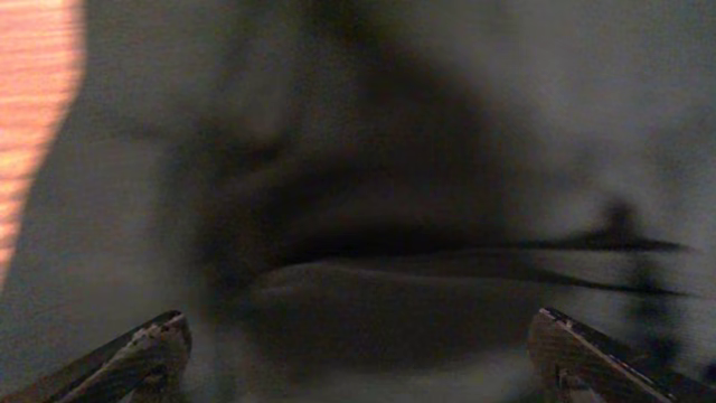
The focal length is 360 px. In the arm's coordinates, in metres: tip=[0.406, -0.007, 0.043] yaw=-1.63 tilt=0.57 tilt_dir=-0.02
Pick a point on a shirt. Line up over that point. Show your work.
Shirt: pixel (369, 168)
Going straight down, the gripper lands at: (362, 300)
Error right in the image ~ 0.003 m
Error up in the image ~ 0.054 m
Image right, in the arm's axes = (cos(yaw), sin(yaw)) = (cos(-1.63), sin(-1.63)) = (-0.059, -0.998)
Image up, in the arm's axes = (-sin(yaw), cos(yaw)) = (0.998, -0.059)
Move = error right * image right + error up * image up = 0.003 * (-0.059, -0.998) + 0.054 * (0.998, -0.059) = (0.054, -0.006) m
Goal = tip + move = (0.406, -0.007) + (0.054, -0.006) = (0.460, -0.013) m
Distance to move = sqrt(0.054**2 + (-0.006)**2) = 0.054 m
Lined up already (within 0.02 m)? 0.054 >= 0.02, so no
